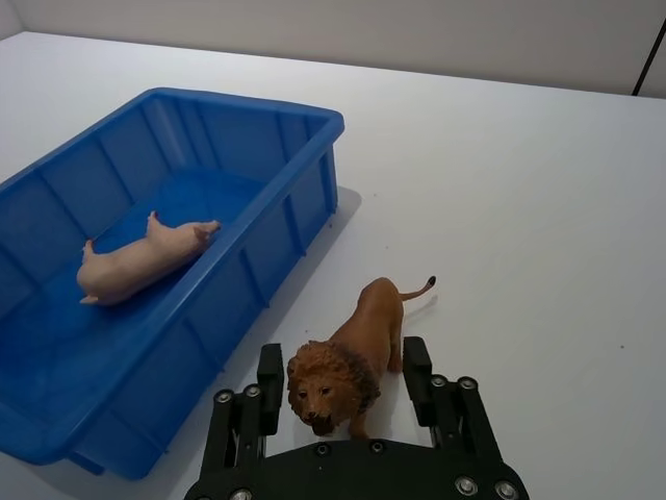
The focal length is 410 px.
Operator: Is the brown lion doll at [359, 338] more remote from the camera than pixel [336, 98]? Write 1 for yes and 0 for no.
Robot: 0
